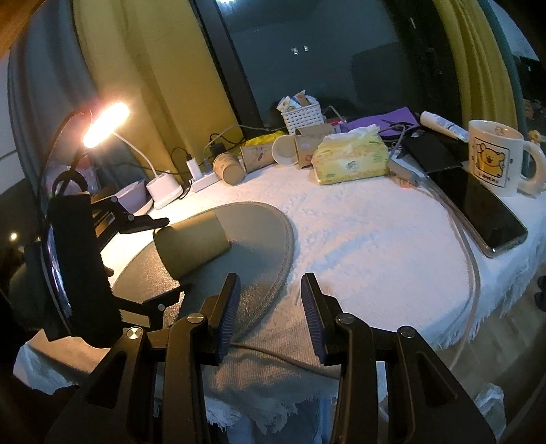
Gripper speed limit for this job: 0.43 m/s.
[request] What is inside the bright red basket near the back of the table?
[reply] The basket near the back is white, not red, and some small items are sticking out of its top.
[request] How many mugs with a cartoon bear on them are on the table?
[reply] One
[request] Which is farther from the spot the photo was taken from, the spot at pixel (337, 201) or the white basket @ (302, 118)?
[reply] The white basket @ (302, 118) is further.
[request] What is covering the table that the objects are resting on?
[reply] A white tablecloth
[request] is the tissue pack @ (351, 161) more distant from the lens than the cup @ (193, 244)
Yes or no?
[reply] yes
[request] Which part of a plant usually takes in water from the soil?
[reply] The roots
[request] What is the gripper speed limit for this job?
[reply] The gripper speed limit is 0.43 m/s.
